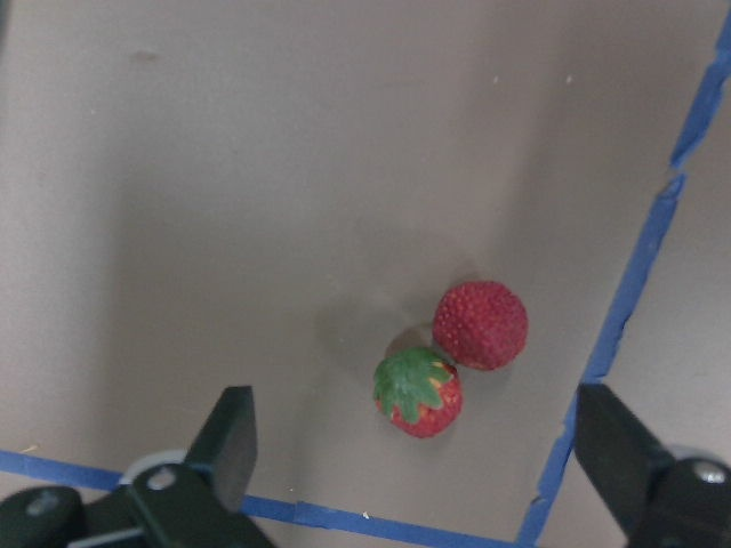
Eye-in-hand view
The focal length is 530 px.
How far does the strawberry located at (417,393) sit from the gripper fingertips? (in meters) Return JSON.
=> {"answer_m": 0.022}
